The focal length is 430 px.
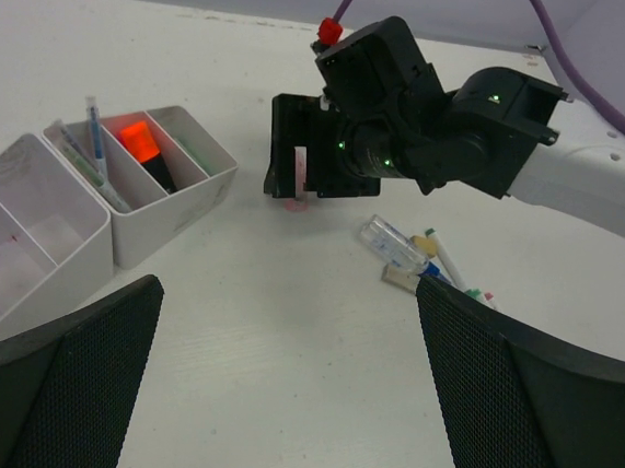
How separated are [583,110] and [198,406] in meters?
0.395

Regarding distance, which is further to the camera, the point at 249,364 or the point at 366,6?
the point at 366,6

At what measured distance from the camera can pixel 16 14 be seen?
0.498m

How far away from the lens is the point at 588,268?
2.154 feet

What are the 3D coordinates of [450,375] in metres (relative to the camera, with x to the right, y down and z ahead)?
(0.039, 0.040, 0.120)

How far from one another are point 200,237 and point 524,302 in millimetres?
440

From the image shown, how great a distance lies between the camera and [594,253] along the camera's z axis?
676 millimetres

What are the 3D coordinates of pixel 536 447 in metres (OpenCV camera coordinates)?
(0.044, 0.042, 0.083)

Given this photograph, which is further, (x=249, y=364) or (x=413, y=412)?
(x=413, y=412)

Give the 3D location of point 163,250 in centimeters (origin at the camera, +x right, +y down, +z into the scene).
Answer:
(-15.6, 1.8, 44.5)

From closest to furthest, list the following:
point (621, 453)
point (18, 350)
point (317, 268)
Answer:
point (621, 453) < point (18, 350) < point (317, 268)

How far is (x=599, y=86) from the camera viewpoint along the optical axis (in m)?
0.819

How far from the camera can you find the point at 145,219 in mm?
346

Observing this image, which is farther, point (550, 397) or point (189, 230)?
point (189, 230)

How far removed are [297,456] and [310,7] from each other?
2.100 feet

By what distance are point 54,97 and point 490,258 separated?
0.586m

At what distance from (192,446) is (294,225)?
0.255 m

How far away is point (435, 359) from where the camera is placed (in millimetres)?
132

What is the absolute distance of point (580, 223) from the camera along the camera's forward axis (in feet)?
2.273

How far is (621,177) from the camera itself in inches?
9.89

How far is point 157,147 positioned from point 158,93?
0.517 feet

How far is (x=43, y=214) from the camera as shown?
40.5 cm

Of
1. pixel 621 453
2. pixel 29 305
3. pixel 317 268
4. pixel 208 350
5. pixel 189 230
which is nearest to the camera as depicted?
pixel 621 453
